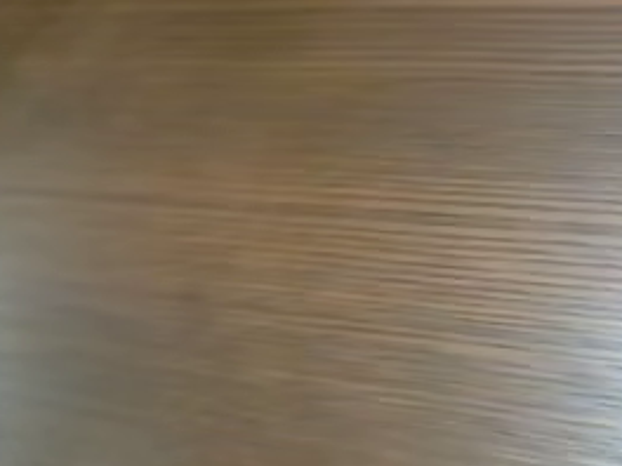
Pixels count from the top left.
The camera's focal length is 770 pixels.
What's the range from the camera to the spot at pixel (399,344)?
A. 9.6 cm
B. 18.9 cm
B
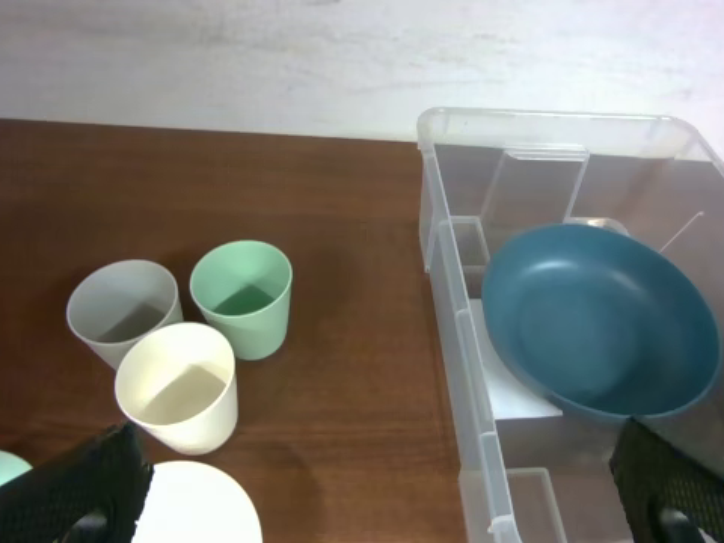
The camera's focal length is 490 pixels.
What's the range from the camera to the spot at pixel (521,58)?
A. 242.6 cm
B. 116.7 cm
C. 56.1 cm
C
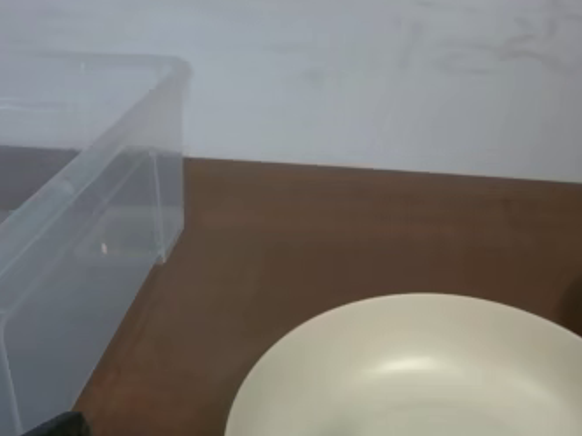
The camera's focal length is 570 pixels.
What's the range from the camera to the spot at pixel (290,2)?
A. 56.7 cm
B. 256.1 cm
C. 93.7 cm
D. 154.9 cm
A
